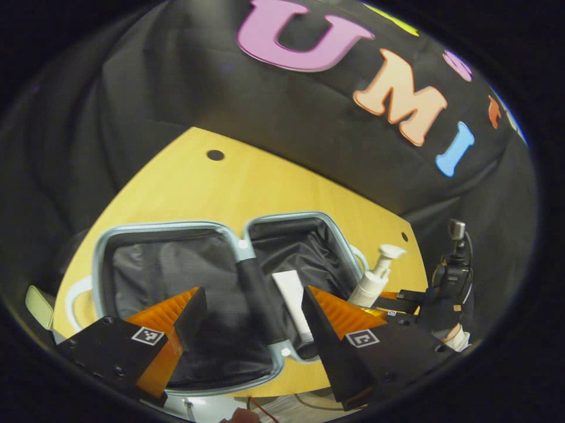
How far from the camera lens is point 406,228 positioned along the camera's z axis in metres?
0.799

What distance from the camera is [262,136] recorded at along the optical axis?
549mm

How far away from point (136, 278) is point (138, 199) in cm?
19.1

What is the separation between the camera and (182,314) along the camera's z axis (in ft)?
0.271

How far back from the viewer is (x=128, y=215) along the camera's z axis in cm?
26.6

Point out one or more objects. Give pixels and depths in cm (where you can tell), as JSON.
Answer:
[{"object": "suitcase", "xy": [164, 226], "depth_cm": 23.3}, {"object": "pump bottle", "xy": [374, 279]}]

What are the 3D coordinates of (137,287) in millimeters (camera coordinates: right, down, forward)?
(-204, 126, 190)

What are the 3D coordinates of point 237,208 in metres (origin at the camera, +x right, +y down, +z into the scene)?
(-0.100, -0.007, 0.410)

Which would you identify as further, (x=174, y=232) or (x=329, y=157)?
(x=329, y=157)

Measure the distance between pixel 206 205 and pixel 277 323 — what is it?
293mm

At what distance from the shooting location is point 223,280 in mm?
259

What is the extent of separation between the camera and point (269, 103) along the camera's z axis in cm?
45.4

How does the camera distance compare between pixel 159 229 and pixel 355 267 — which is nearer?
pixel 159 229

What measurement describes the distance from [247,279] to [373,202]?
693 millimetres

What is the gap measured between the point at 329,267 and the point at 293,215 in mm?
161

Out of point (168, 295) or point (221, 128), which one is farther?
point (221, 128)

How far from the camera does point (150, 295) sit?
0.636ft

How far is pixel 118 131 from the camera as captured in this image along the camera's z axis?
0.431m
